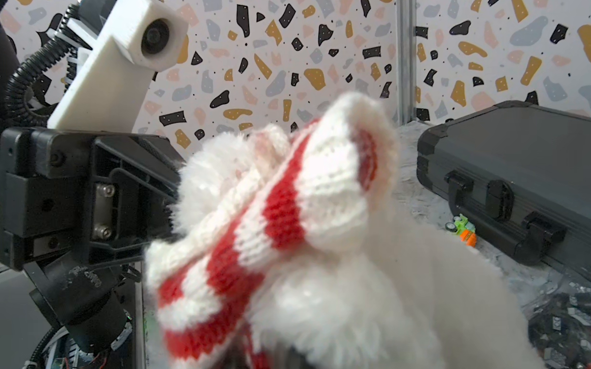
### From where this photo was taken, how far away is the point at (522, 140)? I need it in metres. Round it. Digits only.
0.49

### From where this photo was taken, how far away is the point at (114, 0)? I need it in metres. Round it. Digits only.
0.15

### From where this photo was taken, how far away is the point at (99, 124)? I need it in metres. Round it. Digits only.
0.18

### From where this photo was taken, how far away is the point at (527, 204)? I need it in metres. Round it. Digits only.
0.42

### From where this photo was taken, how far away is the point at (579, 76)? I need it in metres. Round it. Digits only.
0.57

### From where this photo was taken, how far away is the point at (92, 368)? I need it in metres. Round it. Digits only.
0.38

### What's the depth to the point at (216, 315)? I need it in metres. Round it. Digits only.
0.08

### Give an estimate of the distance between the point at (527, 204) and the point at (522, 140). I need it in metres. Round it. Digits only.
0.12

